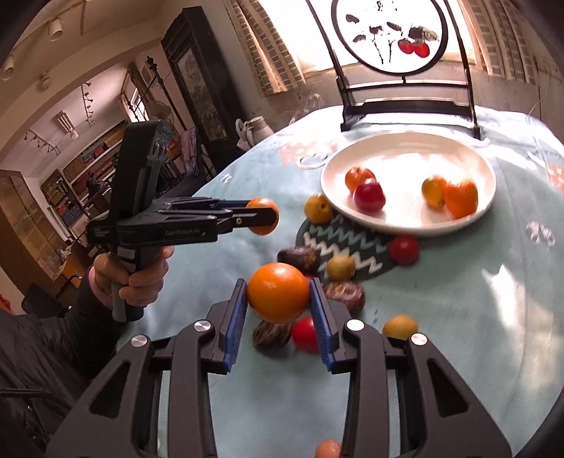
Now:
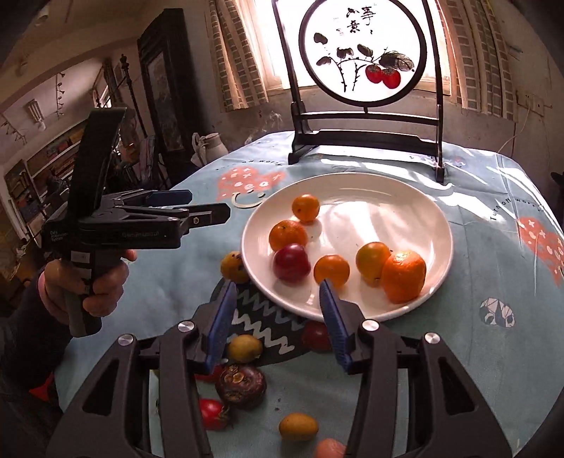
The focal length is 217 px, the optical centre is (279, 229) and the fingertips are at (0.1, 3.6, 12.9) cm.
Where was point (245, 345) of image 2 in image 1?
[342, 262]
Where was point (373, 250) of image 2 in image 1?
[434, 181]
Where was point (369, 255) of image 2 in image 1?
[432, 185]
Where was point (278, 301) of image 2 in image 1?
[367, 222]
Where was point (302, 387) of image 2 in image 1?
[395, 296]
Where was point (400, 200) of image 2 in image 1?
[447, 151]
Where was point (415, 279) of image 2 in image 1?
[472, 198]
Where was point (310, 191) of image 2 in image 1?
[369, 148]
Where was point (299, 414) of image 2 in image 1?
[399, 316]
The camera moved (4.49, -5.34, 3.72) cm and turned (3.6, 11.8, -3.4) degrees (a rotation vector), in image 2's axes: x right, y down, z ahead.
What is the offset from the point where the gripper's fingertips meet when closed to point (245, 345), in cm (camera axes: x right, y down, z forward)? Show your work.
Match in image 1: (342, 262)
Lens distortion: too large to triangulate
Depth by eye: about 16.4 cm
Right of the camera: about -2.9 cm
Down from the camera: about 9.8 cm
Offset = (right, down, depth) - fingertips = (-2.9, 9.8, 16.4) - (0.1, 3.6, 12.9) = (-3.0, 6.2, 3.5) cm
Is that point where the fingertips would close? no
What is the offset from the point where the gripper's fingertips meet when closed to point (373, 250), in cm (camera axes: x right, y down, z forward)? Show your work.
Match in image 1: (434, 181)
Lens distortion: too large to triangulate
Depth by eye: about 19.2 cm
Right of the camera: about 8.9 cm
Down from the camera: about 2.0 cm
Offset = (right, down, depth) - fingertips = (8.9, 2.0, 19.2) - (0.1, 3.6, 12.9) = (8.8, -1.6, 6.3) cm
Is that point where the fingertips would close? no
